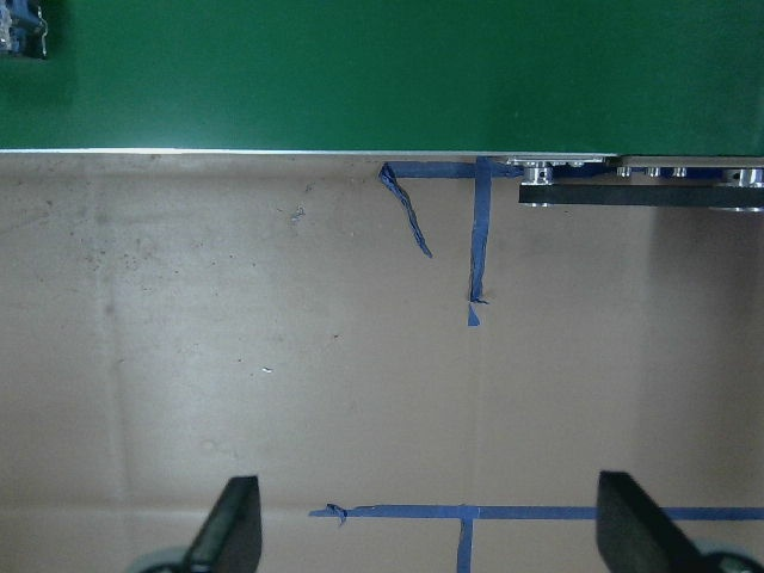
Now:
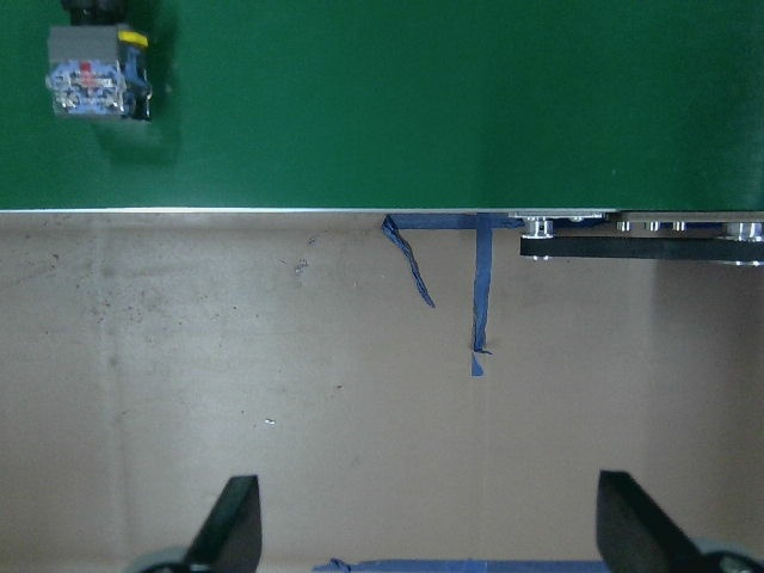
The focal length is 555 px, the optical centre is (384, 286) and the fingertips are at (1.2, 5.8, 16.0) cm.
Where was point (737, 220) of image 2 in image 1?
[737, 165]
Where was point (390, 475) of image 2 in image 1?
[386, 423]
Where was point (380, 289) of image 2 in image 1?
[377, 238]
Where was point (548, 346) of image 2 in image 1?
[545, 297]
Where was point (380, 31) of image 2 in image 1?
out of view
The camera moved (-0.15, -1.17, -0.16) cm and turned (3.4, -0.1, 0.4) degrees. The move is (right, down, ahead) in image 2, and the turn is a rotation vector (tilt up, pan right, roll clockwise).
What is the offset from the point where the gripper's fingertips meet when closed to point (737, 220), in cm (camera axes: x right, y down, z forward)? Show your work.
Match in image 1: (737, 165)
Lens distortion: small
Without the rotation = (737, 165) rotated by (-3.4, 0.1, -0.4) degrees = (734, 197)
Disparity in y = 197 - 220 = -23 px
Pixels from centre = 197 - 286 = -89 px
Depth = (focal length · move down - pixels from centre · move ahead) / disparity = (555 · (-1.17) - (-89) · (-0.16)) / (-23) = (-649.35 - 14.24) / (-23) = -663.59 / (-23) = 28.9 cm
Right of the camera = (x - centre x) · depth / focal length = (737 - 384) · 28.9 / 555 = 18.4 cm
Down from the camera = (y - centre y) · depth / focal length = (220 - 286) · 28.9 / 555 = -3.4 cm
From the fingertips = (right, down, depth) - fingertips = (18.4, -3.4, 28.9) - (1.2, 5.8, 16.0) = (17.2, -9.2, 12.9) cm
If I closed now, would that point be between the fingertips? no
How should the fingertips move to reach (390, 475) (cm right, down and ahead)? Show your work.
Match in image 1: (386, 423)
Lens distortion: small, but the point shifts too little to triangulate reliably
Depth by eye ≈ 38.3 cm
Right of the camera = (x - centre x) · depth / focal length = (390 - 384) · 38.3 / 555 = 0.4 cm
Down from the camera = (y - centre y) · depth / focal length = (475 - 286) · 38.3 / 555 = 13.0 cm
From the fingertips = (right, down, depth) - fingertips = (0.4, 13.0, 38.3) - (1.2, 5.8, 16.0) = (-0.8, 7.2, 22.3) cm
If I closed now, would that point be between the fingertips? no
